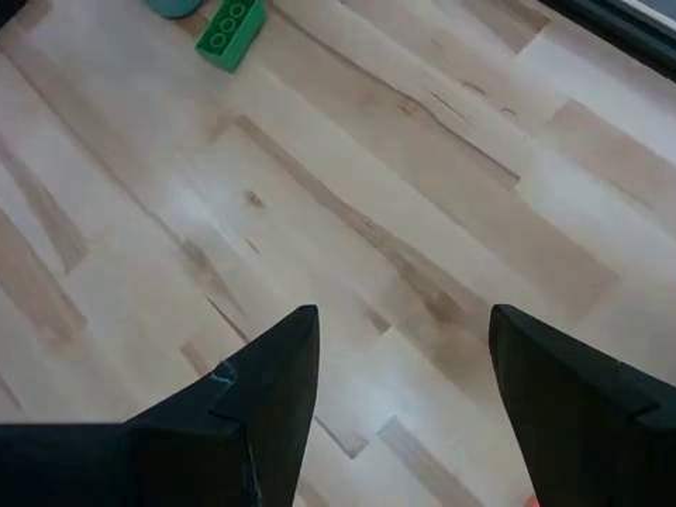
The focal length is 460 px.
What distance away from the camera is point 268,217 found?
1.241 ft

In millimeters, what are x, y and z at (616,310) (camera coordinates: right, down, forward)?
(188, 39, 295)

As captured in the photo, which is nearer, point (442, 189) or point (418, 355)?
point (418, 355)

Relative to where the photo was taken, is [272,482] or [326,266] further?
[326,266]

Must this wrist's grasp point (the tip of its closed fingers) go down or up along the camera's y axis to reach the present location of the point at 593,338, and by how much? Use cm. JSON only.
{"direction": "down", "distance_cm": 4.0}

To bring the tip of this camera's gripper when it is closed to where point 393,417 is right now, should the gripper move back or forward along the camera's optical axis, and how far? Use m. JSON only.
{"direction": "forward", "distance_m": 0.211}

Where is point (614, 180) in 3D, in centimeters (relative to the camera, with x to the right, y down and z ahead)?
(19.9, -5.2, 31.2)

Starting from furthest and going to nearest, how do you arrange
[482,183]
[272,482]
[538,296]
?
[482,183] → [538,296] → [272,482]

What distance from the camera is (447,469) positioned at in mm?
302

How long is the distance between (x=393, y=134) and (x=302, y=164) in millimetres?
79

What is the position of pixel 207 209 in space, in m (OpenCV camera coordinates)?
(-0.109, -0.038, 0.396)

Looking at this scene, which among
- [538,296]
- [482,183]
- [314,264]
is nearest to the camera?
[538,296]

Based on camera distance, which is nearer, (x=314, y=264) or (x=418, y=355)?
(x=418, y=355)

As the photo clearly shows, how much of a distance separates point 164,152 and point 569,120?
13.43 inches

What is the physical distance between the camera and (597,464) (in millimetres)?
65

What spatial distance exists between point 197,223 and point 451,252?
0.212m

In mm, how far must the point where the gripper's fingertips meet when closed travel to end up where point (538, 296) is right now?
236

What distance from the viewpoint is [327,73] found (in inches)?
15.50

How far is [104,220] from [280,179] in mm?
167

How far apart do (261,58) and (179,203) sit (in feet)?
0.488

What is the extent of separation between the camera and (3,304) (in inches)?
16.88

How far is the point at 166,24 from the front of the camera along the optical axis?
45.3cm

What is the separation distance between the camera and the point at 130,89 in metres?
0.447

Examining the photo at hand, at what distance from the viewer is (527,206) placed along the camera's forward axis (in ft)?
1.066

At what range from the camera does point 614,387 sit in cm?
6.4

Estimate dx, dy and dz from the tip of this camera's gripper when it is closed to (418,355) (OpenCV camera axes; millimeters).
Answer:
(39, 55, 215)

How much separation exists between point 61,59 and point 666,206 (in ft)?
1.848
